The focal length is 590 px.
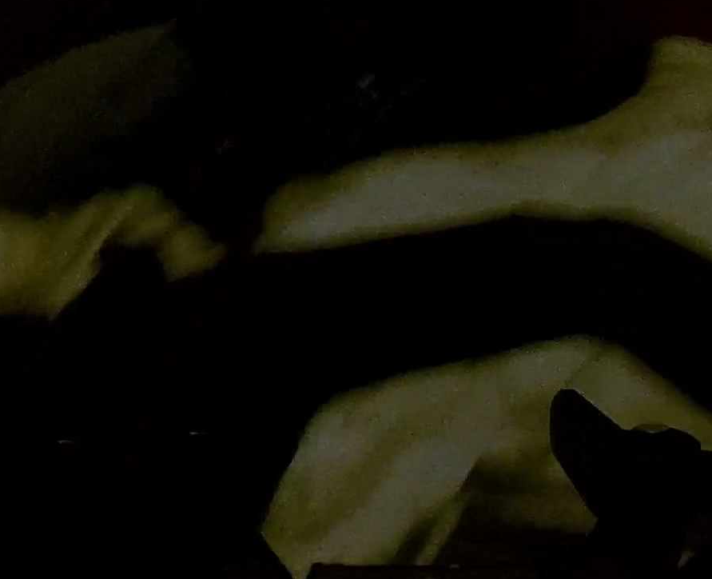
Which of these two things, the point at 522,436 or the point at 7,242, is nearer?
the point at 522,436

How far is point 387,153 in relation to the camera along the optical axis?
14.44 inches

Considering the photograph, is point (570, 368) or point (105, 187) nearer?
point (570, 368)

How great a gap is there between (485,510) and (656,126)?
25.5 cm

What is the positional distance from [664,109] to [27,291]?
1.631 feet

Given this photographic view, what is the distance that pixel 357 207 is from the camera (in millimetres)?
361

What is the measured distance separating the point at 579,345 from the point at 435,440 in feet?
0.301

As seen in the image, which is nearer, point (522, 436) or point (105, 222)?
point (522, 436)

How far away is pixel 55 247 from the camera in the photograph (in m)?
0.456

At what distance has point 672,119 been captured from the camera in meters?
0.341

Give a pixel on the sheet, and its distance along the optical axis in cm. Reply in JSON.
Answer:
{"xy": [687, 187], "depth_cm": 31.1}

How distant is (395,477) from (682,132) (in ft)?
0.888

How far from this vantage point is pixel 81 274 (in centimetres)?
44.2

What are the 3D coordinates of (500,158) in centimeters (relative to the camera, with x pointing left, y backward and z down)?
(-8.7, -35.4, -7.9)

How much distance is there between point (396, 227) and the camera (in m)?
0.351

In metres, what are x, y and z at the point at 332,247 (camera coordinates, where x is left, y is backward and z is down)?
(0.014, -0.355, -0.024)

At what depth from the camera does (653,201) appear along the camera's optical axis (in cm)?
31.2

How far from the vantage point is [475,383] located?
31.7 centimetres
